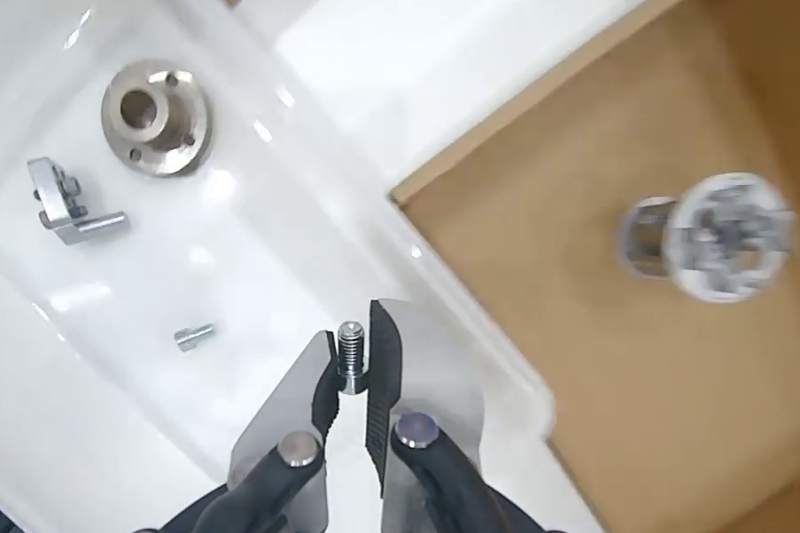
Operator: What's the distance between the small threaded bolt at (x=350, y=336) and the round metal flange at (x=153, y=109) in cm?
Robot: 18.4 centimeters
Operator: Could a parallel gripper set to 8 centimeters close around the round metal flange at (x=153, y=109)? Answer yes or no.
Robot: yes
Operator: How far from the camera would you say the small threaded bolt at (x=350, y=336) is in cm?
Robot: 11.4 centimeters
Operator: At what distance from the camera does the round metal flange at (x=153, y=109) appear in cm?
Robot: 21.6 centimeters
